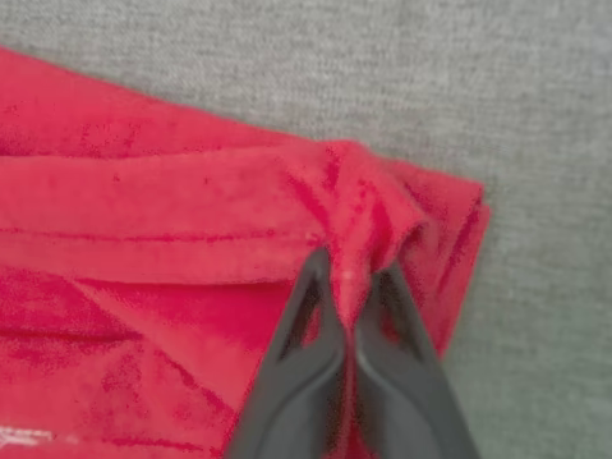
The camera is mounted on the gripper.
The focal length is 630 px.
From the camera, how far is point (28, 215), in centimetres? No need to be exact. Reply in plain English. Measured from the camera, point (28, 215) is 13 centimetres away.
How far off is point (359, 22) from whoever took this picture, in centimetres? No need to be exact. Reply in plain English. The z-distance from the camera to point (359, 22) is 13 centimetres.
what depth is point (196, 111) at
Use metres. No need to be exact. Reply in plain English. The estimated depth of point (196, 111) from the camera is 0.14 metres.
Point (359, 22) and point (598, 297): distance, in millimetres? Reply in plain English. As the crow flies, point (359, 22) to point (598, 297) is 74 millimetres.
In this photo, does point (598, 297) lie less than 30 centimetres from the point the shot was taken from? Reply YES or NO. YES
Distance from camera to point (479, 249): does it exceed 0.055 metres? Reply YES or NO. YES
